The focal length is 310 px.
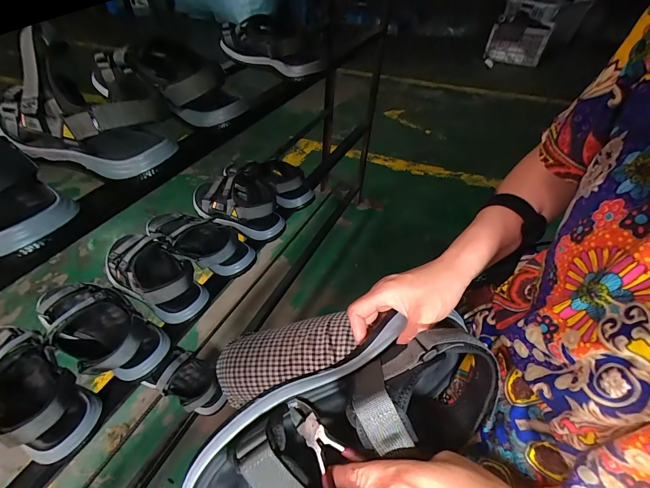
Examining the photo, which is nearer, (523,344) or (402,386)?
(402,386)

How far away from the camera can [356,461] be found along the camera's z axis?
229 millimetres

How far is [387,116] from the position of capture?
236.2 centimetres

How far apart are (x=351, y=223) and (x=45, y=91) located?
1169mm

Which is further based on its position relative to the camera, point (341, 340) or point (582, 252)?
point (341, 340)

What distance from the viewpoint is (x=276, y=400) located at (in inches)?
10.65

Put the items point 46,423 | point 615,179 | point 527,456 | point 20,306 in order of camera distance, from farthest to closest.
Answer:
point 20,306, point 46,423, point 527,456, point 615,179

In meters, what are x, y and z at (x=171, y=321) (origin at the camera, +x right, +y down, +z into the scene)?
(-0.279, 0.140, 0.563)

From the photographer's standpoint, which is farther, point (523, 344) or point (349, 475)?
point (523, 344)

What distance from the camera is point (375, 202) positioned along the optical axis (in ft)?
5.067

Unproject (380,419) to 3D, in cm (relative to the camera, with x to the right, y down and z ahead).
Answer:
(3.8, 12.1, 21.4)

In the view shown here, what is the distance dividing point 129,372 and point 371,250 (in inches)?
37.97

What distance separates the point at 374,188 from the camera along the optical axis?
5.203 feet

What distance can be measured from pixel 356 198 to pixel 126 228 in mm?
1030

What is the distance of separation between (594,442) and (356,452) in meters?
0.158

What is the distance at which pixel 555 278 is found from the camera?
246 mm

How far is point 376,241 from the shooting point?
4.390ft

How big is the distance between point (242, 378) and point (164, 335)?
0.606ft

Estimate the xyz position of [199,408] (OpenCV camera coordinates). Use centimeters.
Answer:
(-29.4, 38.6, 72.8)

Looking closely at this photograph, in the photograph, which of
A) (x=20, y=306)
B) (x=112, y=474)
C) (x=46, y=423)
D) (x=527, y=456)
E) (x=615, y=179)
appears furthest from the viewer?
(x=20, y=306)

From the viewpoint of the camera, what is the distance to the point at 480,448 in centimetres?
27.3

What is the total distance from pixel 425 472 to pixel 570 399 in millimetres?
112

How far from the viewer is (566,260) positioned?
0.232m
